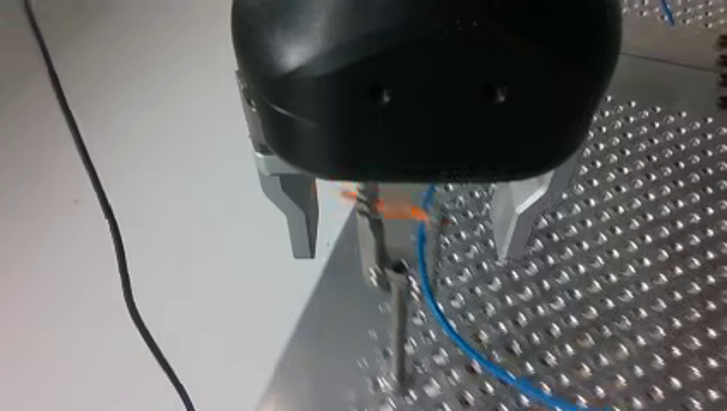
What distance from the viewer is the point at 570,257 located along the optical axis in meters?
0.356

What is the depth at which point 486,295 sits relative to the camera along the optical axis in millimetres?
341

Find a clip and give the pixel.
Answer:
[390, 213]

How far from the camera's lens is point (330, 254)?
14.50 inches

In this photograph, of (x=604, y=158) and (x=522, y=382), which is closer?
(x=522, y=382)

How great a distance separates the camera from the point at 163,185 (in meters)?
0.441

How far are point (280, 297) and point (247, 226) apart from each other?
2.66 inches

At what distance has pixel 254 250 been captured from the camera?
0.397 m

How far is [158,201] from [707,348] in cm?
40.7

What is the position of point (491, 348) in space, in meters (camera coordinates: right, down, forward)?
(0.075, 0.078, 0.320)

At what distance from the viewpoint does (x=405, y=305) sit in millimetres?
236

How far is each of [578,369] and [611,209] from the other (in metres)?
0.128

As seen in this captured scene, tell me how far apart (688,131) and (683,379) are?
21.7cm

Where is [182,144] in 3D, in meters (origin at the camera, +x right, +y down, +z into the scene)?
(-0.167, -0.069, 0.466)

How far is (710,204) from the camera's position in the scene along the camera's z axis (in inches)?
14.89

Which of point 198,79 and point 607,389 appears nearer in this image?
point 607,389

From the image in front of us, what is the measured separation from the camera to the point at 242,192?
0.427 m

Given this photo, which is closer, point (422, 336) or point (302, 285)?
point (422, 336)
